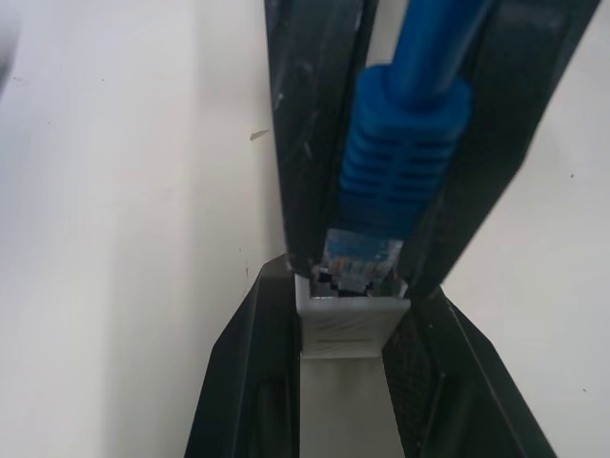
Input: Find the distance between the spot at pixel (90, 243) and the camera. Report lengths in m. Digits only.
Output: 0.11
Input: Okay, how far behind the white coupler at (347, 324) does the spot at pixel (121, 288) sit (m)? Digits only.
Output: 0.04
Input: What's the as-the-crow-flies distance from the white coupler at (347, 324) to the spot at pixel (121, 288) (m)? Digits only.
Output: 0.07
